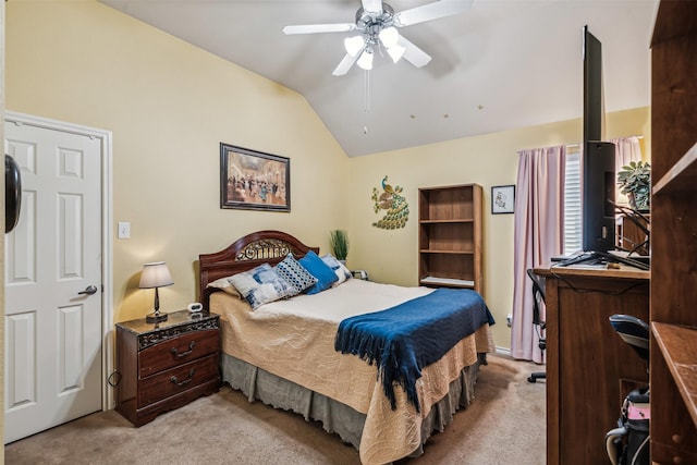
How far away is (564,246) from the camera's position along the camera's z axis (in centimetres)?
334

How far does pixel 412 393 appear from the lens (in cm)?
183

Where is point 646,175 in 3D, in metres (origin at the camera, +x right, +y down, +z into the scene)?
(1.82, -0.35, 2.05)

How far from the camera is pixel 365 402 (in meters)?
1.97

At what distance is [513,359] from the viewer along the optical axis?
3527mm

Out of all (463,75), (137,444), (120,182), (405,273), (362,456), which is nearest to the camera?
(362,456)

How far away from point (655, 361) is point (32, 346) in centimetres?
328

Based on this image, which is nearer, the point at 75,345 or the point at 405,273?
the point at 75,345

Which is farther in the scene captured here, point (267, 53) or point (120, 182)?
point (267, 53)

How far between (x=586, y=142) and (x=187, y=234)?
3.09m

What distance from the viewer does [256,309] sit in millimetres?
2773

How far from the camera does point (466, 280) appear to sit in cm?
397

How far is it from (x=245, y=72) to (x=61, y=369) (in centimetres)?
311

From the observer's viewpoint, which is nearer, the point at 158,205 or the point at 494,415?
the point at 494,415

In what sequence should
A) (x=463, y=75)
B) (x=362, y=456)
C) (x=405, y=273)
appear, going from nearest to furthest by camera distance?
(x=362, y=456), (x=463, y=75), (x=405, y=273)

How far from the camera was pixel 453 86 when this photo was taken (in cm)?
344

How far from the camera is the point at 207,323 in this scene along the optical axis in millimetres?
2844

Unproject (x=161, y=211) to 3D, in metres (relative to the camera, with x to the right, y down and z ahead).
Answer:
(-1.65, -0.18, 2.97)

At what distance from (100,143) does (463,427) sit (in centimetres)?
341

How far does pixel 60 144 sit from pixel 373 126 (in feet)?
10.3

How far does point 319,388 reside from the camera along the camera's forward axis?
224 cm

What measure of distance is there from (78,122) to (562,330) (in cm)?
328

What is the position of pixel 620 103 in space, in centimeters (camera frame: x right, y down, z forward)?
(247, -117, 306)
